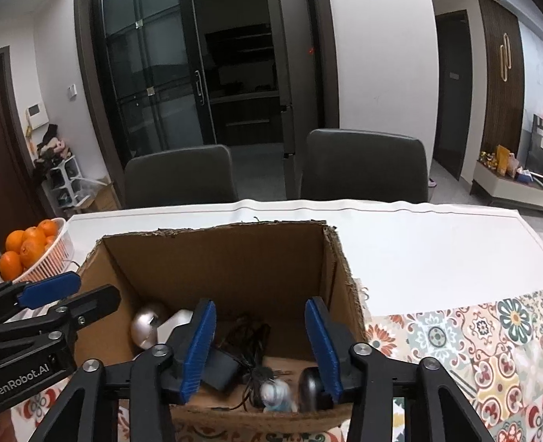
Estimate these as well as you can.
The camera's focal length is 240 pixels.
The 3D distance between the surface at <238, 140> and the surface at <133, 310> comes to 318.4 centimeters.
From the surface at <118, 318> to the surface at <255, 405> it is 17.4 centimeters.
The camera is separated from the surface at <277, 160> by 272.7 centimeters.
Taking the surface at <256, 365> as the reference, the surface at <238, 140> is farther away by 295.9 centimeters.
